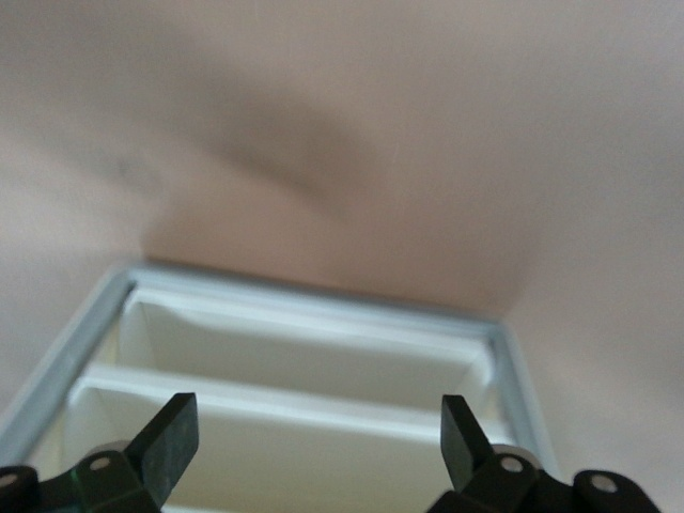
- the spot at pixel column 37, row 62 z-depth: 20.7 cm
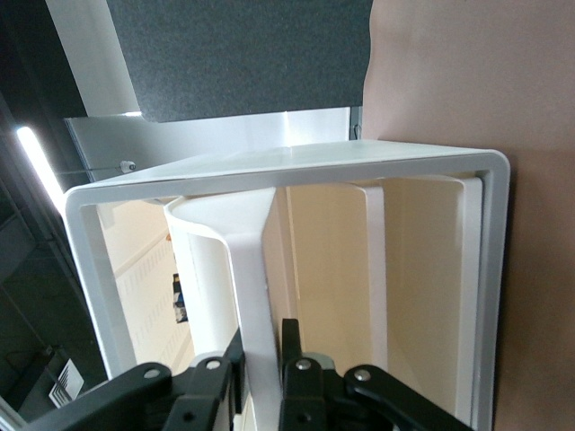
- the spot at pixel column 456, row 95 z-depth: 29.3 cm
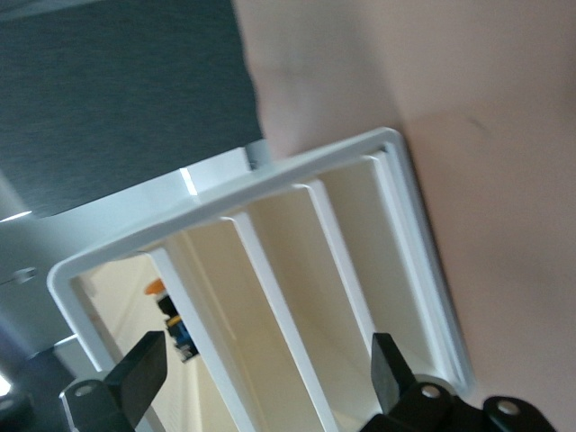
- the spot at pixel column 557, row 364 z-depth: 24.6 cm
